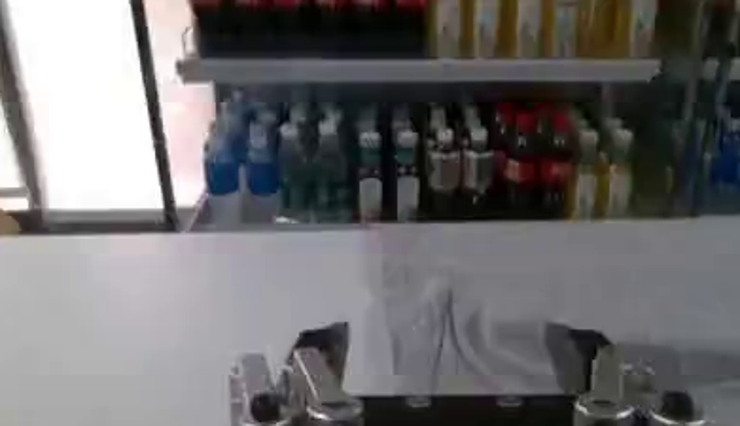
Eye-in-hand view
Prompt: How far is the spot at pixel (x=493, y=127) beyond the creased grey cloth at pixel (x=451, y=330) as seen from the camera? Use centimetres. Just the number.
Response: 91.1

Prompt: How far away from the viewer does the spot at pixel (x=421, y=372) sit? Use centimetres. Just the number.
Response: 31.2

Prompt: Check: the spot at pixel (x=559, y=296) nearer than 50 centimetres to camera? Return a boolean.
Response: true

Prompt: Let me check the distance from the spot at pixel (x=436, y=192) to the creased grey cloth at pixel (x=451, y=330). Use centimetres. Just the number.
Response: 91.9

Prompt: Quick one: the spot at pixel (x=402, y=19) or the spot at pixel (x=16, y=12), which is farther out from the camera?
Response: spot at pixel (x=16, y=12)

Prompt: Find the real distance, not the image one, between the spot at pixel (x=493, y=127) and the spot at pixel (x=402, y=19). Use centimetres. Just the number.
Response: 29.2

